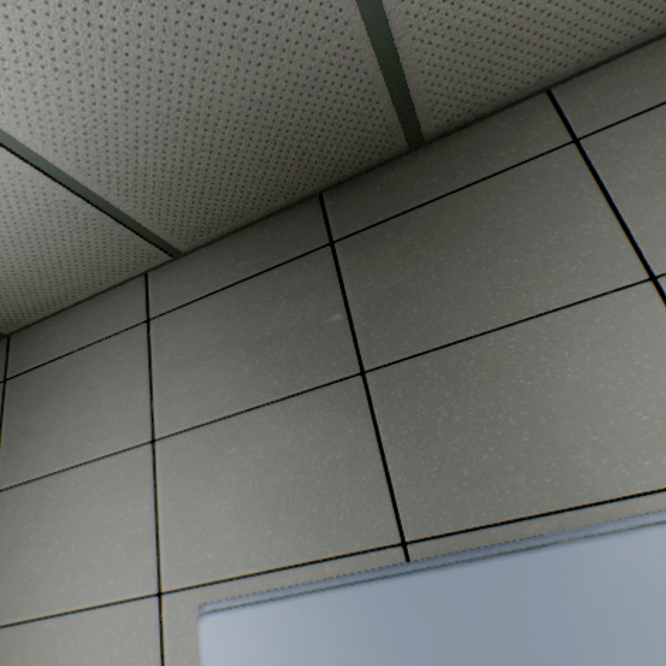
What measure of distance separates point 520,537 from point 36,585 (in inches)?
65.5

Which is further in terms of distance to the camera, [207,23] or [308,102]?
[308,102]

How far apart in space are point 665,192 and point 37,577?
7.78 feet

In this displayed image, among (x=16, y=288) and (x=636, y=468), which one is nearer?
(x=636, y=468)

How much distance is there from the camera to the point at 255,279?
1.67 metres

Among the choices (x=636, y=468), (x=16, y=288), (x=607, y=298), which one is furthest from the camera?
(x=16, y=288)

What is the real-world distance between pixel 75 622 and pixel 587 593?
61.7 inches

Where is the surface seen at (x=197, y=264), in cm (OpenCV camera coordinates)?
(-54, -27, 181)

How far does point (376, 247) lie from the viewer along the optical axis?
152 cm

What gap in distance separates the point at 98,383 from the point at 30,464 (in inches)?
16.8

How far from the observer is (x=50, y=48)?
3.43 feet

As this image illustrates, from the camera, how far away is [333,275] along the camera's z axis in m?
1.55

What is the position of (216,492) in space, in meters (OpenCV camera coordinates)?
(-0.38, 0.51, 1.47)

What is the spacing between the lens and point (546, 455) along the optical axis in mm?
1135

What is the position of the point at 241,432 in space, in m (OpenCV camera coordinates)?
(-0.30, 0.33, 1.50)

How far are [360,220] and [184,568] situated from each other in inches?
50.1

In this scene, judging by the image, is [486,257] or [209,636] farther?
[486,257]

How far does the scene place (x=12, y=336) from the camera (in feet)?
7.00

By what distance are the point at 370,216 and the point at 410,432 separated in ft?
2.45

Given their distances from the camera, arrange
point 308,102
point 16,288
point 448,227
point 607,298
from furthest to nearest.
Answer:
point 16,288
point 448,227
point 308,102
point 607,298

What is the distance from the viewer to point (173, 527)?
1.49 meters

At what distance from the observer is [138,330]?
1.83m

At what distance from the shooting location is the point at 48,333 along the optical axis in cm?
204
